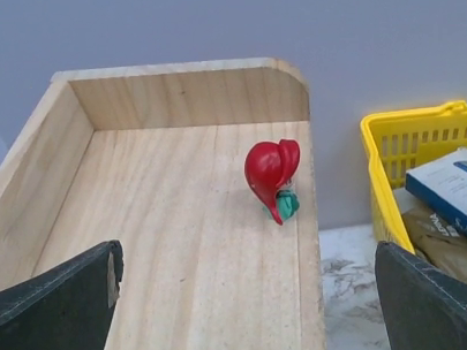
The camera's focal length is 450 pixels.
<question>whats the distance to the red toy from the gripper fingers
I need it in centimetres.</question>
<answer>13.1</answer>
